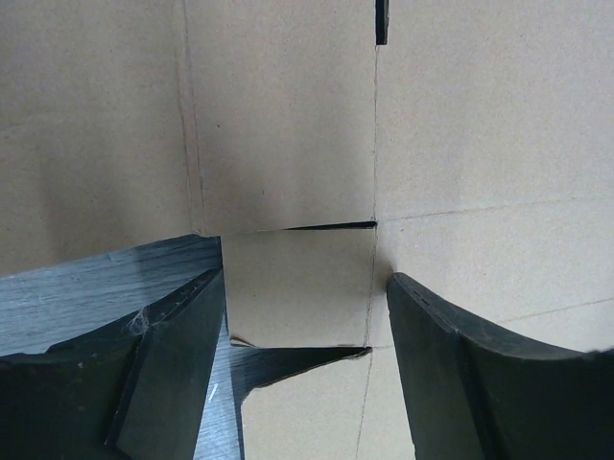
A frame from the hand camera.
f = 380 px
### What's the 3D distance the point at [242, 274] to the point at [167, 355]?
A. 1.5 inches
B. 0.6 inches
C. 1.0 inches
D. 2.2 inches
D

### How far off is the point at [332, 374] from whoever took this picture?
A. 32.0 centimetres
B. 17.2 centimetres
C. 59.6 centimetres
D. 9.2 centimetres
B

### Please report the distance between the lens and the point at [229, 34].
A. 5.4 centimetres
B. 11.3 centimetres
B

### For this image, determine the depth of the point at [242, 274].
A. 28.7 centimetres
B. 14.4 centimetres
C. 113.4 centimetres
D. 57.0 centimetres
B

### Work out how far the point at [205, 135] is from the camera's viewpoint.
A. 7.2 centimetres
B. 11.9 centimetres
B

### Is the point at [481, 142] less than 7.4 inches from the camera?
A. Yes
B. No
A

